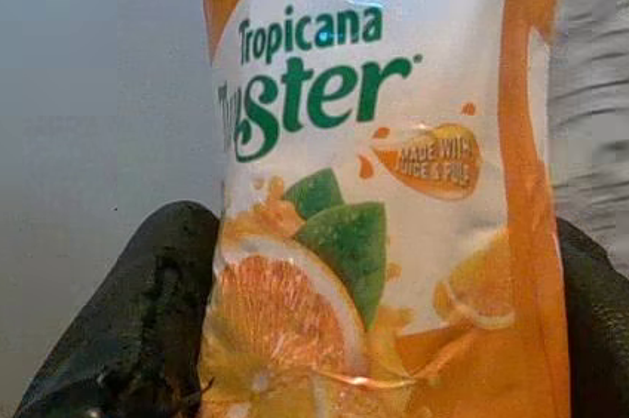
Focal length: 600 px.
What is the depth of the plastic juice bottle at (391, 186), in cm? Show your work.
Real size ≈ 3.8 cm
Opposite edges: (224, 186), (548, 186)
Size in the image = 548 - 224 = 324 px
Distance = focal length * real size / size in the image = 600 * 3.8 / 324 = 7.0 cm
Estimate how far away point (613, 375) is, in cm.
6.3
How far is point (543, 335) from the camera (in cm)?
6.6
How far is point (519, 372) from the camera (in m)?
0.06
